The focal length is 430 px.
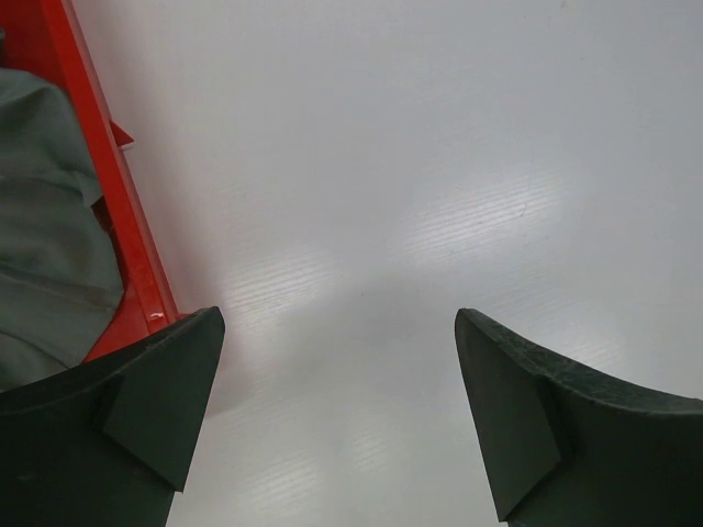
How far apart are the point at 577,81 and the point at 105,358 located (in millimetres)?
408

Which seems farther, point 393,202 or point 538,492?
point 393,202

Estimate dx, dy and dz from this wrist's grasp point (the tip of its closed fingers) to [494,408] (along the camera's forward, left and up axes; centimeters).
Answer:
(-3.8, -4.2, -2.0)

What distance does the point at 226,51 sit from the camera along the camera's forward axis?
0.352 metres

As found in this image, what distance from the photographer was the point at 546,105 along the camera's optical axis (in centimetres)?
36.2

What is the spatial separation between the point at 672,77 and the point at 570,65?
0.091 meters

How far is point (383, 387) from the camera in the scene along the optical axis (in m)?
0.341

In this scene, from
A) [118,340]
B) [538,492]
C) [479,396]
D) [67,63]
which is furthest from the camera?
[118,340]

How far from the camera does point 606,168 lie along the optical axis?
0.361 metres

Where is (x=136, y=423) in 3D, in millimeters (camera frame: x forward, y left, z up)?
(93, 48, -34)

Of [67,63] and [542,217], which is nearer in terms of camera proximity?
[67,63]

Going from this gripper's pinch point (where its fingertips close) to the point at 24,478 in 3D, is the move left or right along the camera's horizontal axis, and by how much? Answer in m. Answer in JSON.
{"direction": "left", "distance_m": 0.043}

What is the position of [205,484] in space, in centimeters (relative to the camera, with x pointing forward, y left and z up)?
(32.9, 11.5, -16.6)

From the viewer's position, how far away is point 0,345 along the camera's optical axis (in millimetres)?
295

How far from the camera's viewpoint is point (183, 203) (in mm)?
342

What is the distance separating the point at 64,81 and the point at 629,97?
18.13 inches

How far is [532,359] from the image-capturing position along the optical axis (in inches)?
3.76

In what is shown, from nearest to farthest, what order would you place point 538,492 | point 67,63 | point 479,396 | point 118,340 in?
point 538,492
point 479,396
point 67,63
point 118,340

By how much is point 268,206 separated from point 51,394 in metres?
0.279

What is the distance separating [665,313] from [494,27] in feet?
0.923

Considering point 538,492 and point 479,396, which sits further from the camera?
point 479,396

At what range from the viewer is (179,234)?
1.117 ft

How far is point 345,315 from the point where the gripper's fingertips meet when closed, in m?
0.195

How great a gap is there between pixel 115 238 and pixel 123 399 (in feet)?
0.905

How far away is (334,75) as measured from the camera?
35.5 centimetres

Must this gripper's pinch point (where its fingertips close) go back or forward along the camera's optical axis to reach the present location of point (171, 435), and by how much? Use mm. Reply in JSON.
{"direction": "back", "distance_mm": 38}

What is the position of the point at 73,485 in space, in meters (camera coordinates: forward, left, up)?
(0.073, 0.048, -0.037)
